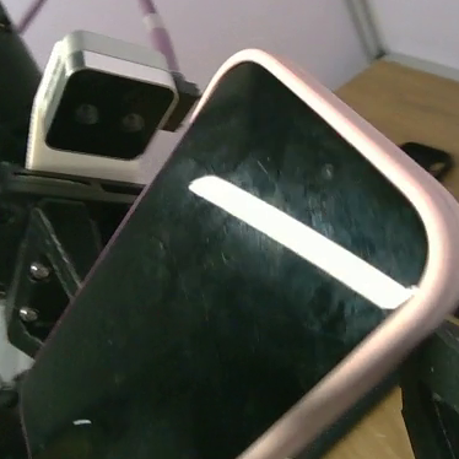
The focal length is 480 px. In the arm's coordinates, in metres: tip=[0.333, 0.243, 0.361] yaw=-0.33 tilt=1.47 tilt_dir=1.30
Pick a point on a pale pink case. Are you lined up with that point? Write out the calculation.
Pale pink case: at (443, 285)
Going straight down, the gripper lands at: (215, 366)
Error right in the picture ≈ 0.046 m
Error up in the picture ≈ -0.011 m (as if seen from straight overhead; perspective puts the point's pixel above the landing spot)
Picture right, in the arm's axes = (cos(yaw), sin(yaw)) = (cos(-0.33), sin(-0.33)) = (0.946, -0.324)
Picture up, in the arm's axes = (-sin(yaw), cos(yaw)) = (0.324, 0.946)
Move = error right × picture right + error up × picture up = 0.046 × (0.946, -0.324) + (-0.011) × (0.324, 0.946) = (0.040, -0.025) m
Target = tip + move = (0.333, 0.243) + (0.040, -0.025) = (0.373, 0.218) m
Length of the move = √(0.040² + (-0.025)²) = 0.047 m
Lined up (within 0.02 m)? 0.047 ≥ 0.02, so no
